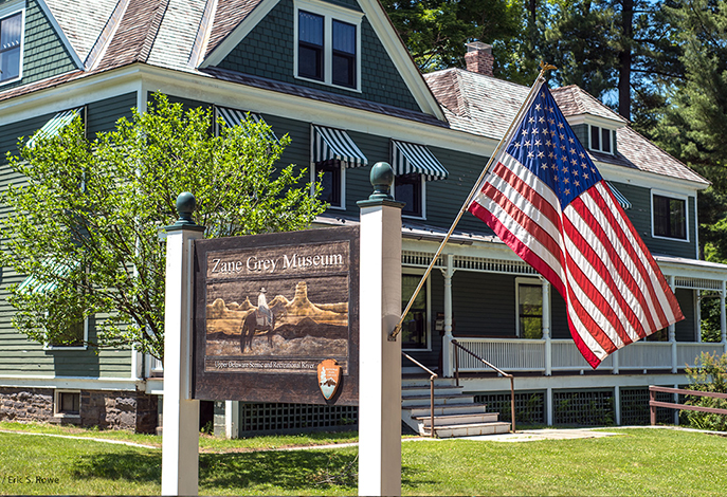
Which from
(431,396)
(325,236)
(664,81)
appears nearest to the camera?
(325,236)

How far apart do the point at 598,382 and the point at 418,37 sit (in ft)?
54.9

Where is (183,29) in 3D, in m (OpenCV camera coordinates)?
(-3.86, -4.72, 19.08)

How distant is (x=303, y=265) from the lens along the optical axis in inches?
303

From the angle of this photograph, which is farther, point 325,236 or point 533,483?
point 533,483

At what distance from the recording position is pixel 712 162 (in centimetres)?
3556

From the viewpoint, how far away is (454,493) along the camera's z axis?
33.8ft

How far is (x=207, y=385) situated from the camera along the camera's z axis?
8273 mm

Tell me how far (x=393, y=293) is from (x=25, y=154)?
7.11 metres

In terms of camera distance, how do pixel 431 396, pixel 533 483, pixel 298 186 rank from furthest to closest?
pixel 298 186 > pixel 431 396 > pixel 533 483

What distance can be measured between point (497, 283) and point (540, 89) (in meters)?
15.8

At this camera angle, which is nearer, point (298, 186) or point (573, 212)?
point (573, 212)

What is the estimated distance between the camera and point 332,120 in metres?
20.1

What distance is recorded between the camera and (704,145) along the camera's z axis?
34.4 metres

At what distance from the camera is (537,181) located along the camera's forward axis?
27.2ft

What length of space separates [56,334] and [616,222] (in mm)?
7654

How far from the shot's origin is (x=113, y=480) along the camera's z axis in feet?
35.1

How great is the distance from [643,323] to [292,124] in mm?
12051

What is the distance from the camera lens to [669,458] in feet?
46.3

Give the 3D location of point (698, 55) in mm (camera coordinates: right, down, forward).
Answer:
(12319, -7092, 32625)

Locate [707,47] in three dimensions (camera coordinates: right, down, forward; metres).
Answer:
(13.29, -7.79, 34.34)

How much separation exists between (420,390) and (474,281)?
242 inches

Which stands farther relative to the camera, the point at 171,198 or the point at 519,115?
the point at 171,198
